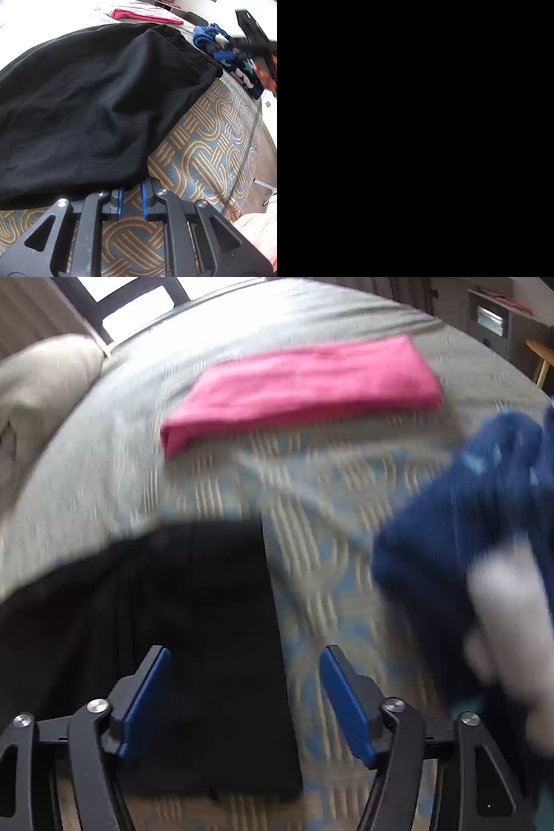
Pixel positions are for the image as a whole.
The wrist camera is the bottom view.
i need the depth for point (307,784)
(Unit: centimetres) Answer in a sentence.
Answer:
Point (307,784) has a depth from the camera of 12 cm.
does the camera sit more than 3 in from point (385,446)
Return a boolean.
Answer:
true
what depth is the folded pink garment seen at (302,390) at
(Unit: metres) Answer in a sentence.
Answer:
In camera coordinates, the folded pink garment seen at (302,390) has a depth of 0.24 m.
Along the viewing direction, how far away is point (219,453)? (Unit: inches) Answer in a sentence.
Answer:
Measured from the camera, point (219,453) is 10 in away.
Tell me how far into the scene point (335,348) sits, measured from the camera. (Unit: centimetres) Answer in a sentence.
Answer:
The distance from the camera to point (335,348) is 27 cm.
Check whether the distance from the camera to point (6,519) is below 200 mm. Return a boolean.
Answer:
false
